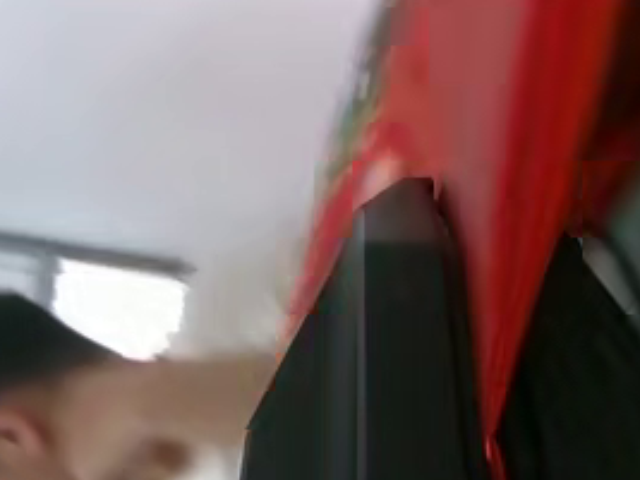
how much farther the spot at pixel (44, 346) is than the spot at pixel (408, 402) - 84.6 cm.
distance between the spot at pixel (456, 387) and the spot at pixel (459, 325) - 0.6 cm.
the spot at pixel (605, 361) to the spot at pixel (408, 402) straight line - 1.4 cm.
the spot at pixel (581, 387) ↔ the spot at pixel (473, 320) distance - 0.9 cm.
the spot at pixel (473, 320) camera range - 7.0 cm.
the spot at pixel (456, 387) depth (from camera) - 6.6 cm.
